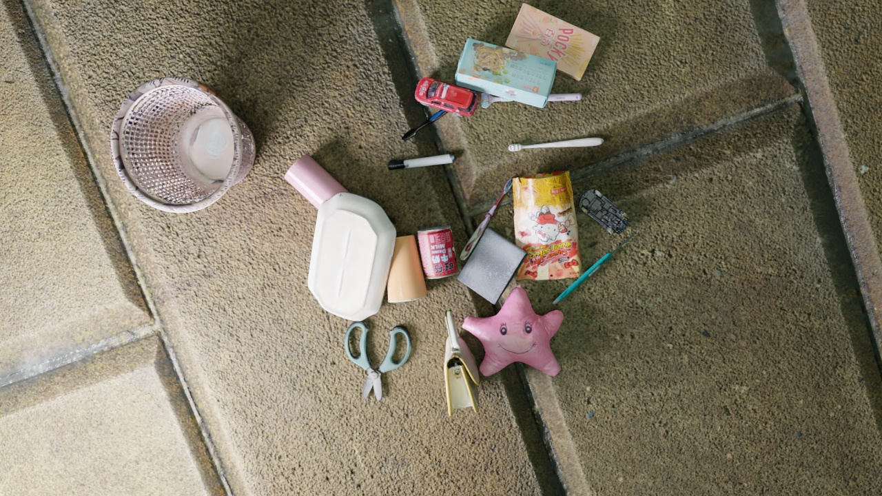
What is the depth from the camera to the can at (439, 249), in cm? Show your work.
Edges: (433, 227), (441, 278)
True size across the view ~ 9.9 cm
Size in the image = sqrt((441 - 433)**2 + (278 - 227)**2) = 52 px
Focal length ~ 630 px
Distance = focal length * true size / size in the image = 630 * 9.9 / 52 = 119.9 cm
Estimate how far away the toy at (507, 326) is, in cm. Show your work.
Edges: (462, 326), (560, 326)
True size across the view ~ 18.9 cm
Size in the image = 560 - 462 = 98 px
Distance = focal length * true size / size in the image = 630 * 18.9 / 98 = 121.5 cm
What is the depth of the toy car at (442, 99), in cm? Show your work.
Edges: (416, 87), (477, 106)
True size across the view ~ 12.0 cm
Size in the image = sqrt((477 - 416)**2 + (106 - 87)**2) = 64 px
Distance = focal length * true size / size in the image = 630 * 12.0 / 64 = 118.1 cm
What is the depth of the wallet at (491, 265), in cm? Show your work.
Edges: (508, 240), (475, 292)
True size across the view ~ 11.9 cm
Size in the image = sqrt((508 - 475)**2 + (292 - 240)**2) = 62 px
Distance = focal length * true size / size in the image = 630 * 11.9 / 62 = 120.9 cm
